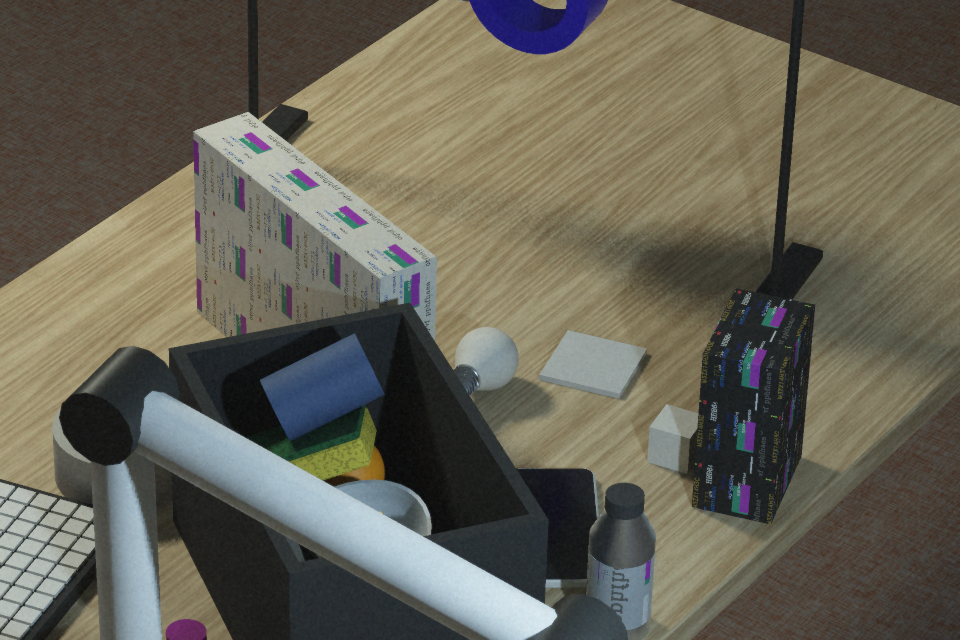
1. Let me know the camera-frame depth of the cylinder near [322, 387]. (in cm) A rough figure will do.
288 cm.
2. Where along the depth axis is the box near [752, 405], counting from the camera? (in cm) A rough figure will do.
298 cm.
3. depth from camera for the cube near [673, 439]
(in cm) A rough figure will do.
308 cm.
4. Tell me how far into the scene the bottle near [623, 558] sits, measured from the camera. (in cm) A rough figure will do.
285 cm.
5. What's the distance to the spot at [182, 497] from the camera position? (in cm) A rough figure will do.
297 cm.
